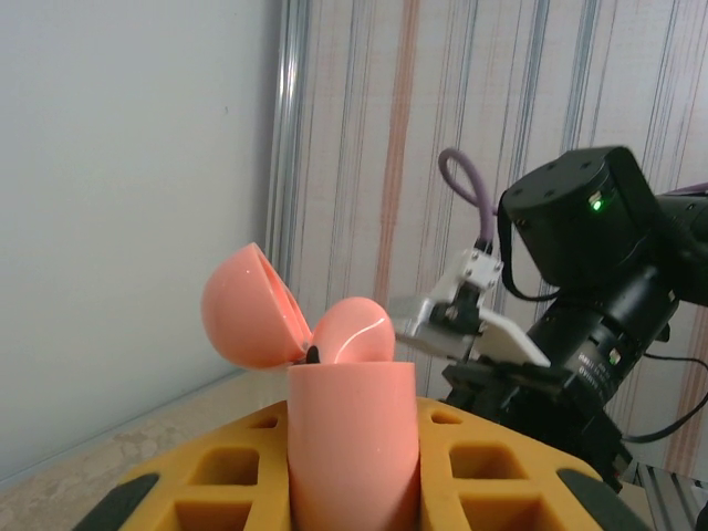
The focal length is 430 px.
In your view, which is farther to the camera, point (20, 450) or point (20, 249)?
point (20, 450)

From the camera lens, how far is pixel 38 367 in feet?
2.02

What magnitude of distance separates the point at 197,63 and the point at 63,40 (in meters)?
0.23

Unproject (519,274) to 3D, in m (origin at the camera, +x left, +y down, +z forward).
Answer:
(-0.295, 0.021, 0.747)

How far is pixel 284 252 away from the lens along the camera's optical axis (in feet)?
3.14

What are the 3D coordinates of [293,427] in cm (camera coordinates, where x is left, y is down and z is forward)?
(0.9, 2.8, 7.2)

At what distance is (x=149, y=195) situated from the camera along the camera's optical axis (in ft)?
2.39

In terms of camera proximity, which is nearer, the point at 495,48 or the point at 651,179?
the point at 651,179

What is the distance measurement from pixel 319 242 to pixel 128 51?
1.560ft

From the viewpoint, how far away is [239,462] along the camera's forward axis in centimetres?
7.6

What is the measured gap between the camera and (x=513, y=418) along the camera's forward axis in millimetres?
214

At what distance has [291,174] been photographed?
0.94 meters

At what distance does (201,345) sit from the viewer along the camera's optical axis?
0.90 metres

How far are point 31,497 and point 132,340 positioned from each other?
0.933 ft

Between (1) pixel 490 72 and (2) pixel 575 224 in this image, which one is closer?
(2) pixel 575 224

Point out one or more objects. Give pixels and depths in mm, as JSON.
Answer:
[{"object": "open case", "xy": [352, 444], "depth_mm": 67}]

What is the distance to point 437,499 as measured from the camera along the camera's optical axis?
0.06m

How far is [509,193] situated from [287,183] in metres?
0.72
